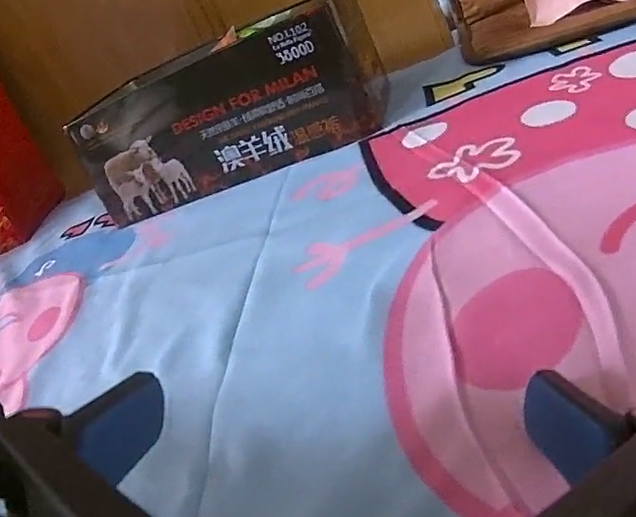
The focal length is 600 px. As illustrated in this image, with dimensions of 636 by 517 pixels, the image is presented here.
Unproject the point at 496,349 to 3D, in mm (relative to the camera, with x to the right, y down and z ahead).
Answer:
(52, 27, 172)

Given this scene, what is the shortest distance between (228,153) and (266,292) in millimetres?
149

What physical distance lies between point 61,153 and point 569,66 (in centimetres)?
49.4

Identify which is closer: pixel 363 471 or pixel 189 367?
pixel 363 471

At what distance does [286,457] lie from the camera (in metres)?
0.174

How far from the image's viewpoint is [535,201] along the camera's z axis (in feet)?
0.727

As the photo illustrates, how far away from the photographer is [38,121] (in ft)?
1.895

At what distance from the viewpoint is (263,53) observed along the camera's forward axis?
0.337 metres

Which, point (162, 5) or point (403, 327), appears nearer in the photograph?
point (403, 327)

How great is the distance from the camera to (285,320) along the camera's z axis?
23.1 centimetres

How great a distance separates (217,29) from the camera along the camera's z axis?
51.8cm

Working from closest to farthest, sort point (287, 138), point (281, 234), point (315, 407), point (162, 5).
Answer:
point (315, 407) → point (281, 234) → point (287, 138) → point (162, 5)

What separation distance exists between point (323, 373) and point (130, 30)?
44.3 centimetres

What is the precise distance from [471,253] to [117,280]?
0.682 feet

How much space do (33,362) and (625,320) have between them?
278 millimetres

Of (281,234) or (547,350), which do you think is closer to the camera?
(547,350)

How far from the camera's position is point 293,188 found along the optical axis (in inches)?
13.22

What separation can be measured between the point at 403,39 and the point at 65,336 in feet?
1.194

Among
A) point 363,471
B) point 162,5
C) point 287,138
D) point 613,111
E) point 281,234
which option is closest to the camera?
point 363,471

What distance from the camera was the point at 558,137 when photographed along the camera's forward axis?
25.4cm

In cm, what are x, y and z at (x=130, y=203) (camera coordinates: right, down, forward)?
(-12.8, -3.7, 40.5)

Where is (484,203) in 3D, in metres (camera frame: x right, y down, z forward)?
(0.066, -0.021, 0.236)

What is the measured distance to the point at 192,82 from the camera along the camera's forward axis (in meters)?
0.354
